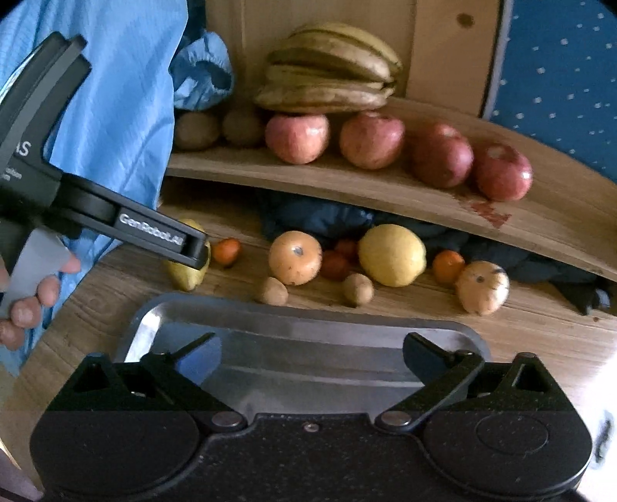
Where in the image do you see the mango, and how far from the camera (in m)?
(185,276), 0.233 m

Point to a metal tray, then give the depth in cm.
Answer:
(301, 311), 22.9 cm

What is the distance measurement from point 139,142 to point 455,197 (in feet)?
1.078

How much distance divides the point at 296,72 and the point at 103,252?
0.979 feet

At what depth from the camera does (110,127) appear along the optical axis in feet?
0.731

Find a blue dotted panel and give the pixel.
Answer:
[559,89]

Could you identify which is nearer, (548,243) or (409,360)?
(409,360)

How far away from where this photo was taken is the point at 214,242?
11.96 inches

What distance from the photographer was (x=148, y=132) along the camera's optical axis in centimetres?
24.6

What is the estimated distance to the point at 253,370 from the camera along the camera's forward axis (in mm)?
205

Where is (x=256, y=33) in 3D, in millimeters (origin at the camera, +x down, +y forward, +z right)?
(-286, 265, -70)

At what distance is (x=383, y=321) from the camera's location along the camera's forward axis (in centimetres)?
22.3

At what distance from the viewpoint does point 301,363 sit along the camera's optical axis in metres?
0.210

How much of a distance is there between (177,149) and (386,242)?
28.1 cm

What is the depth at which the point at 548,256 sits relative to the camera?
219mm

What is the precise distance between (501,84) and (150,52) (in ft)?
1.292

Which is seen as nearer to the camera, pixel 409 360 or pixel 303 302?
pixel 409 360

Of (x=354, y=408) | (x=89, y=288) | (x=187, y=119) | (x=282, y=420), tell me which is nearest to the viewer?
(x=282, y=420)

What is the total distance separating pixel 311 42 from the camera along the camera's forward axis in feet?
0.699

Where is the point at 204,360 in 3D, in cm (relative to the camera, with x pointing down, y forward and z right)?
(3.8, 10.6, -4.4)
